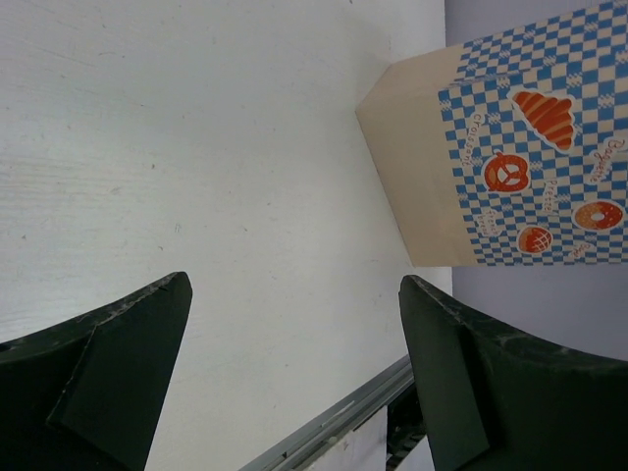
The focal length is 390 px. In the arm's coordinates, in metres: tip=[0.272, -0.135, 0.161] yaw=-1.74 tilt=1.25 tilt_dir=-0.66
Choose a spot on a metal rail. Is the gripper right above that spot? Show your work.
Metal rail: at (334, 433)
Going straight down, the gripper lands at: (106, 281)
Offset right in the image: about 0.272 m
Offset up in the image: about -0.175 m
Image right, in the arm's axes = (cos(yaw), sin(yaw)) = (cos(-1.74), sin(-1.74)) = (-0.168, -0.986)
Image up, in the arm's axes = (-sin(yaw), cos(yaw)) = (0.986, -0.168)
Move = offset right * image right + offset up * image up = 0.272 * (-0.168, -0.986) + (-0.175) * (0.986, -0.168) = (-0.218, -0.239) m
Goal = tip + move = (0.272, -0.135) + (-0.218, -0.239) = (0.054, -0.374) m
Distance to move = sqrt((-0.218)^2 + (-0.239)^2) = 0.323 m
Lined up (within 0.02 m)? 0.323 >= 0.02, so no
